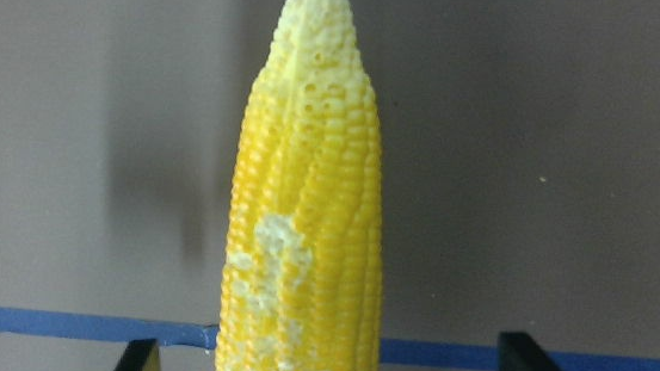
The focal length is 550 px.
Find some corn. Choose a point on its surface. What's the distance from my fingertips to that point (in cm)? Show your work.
Where the fingertips would meet: at (324, 348), depth ≈ 16.0 cm
Corn: at (297, 341), depth ≈ 15.5 cm
Forward = object depth - fingertip depth = 15.5 - 16.0 = -0.5 cm
Right of the fingertips ≈ -0.8 cm
Down from the fingertips ≈ -0.4 cm
Total distance = sqrt(forward^2 + right^2 + down^2) = sqrt((-0.5)^2 + (-0.8)^2 + (-0.4)^2) = 1.0 cm
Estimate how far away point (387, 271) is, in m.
0.205
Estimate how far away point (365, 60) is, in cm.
19.0
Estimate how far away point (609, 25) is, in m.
0.188
